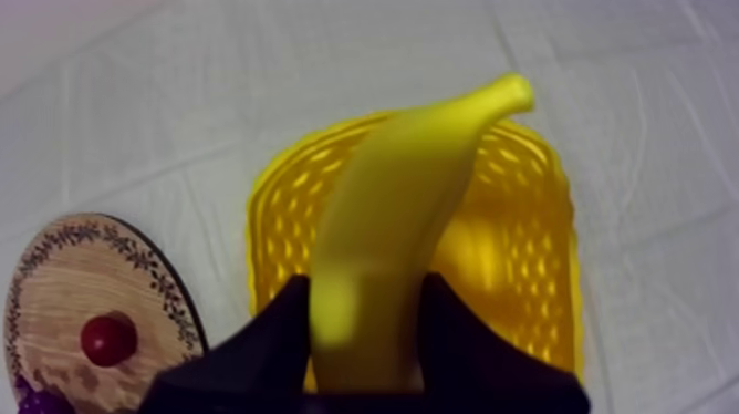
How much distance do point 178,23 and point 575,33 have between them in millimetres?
410

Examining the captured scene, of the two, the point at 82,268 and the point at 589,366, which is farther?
the point at 82,268

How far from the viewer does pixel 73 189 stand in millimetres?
387

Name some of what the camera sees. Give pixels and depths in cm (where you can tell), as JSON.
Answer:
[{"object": "basket", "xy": [281, 209], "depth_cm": 27.2}, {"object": "banana", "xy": [402, 209]}, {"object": "red fruit", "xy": [107, 340], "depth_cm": 31.2}]

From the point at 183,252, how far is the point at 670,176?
0.442 m

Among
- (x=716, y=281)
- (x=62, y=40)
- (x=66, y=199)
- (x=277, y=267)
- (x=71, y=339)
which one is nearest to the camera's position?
(x=277, y=267)

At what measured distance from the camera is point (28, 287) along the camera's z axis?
0.369 m

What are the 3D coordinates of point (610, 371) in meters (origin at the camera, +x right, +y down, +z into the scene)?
(0.196, 0.135, 0.293)

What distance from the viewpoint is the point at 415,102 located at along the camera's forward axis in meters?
0.355

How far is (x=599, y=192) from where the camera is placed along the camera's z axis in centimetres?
32.2

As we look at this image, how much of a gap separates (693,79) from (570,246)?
0.945 ft

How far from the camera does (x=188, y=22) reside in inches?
15.96

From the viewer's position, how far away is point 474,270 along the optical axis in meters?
0.321

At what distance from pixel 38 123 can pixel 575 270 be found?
22.88 inches

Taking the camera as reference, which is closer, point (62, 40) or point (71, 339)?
point (71, 339)

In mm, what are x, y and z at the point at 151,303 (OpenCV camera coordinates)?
(-196, 86, 342)

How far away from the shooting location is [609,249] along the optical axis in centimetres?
31.2

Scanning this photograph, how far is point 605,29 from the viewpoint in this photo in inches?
13.72
